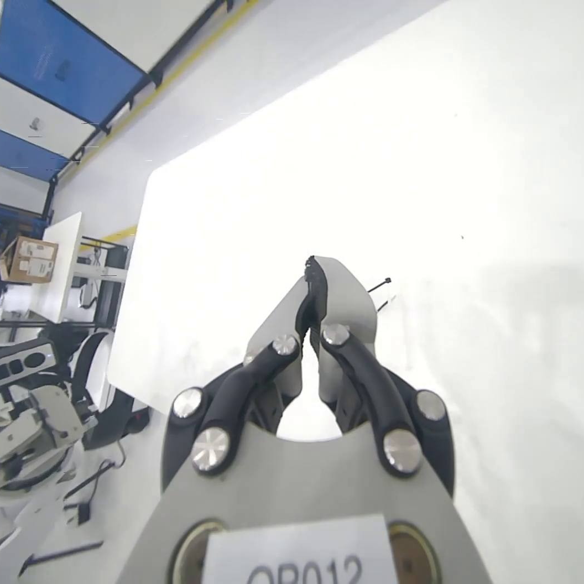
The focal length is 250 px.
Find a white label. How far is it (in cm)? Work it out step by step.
Location: (349, 550)
Edges: (207, 549), (390, 549)
Span in the image = 390 − 207 = 183 px
True span ≈ 3.3 cm
Depth = focal length × true span ÷ span in the image = 250 × 3.3 ÷ 183 = 4.5 cm
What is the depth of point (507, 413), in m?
0.20
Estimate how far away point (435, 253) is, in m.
0.26
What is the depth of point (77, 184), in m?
3.14
